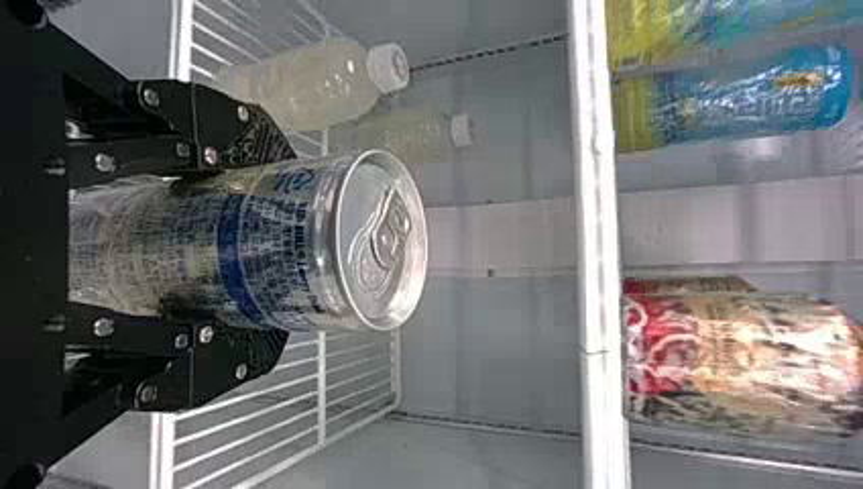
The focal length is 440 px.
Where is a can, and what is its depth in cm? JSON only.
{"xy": [283, 245], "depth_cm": 11.5}
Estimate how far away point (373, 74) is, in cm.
30.3
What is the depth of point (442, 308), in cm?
60.1
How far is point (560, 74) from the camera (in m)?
0.555
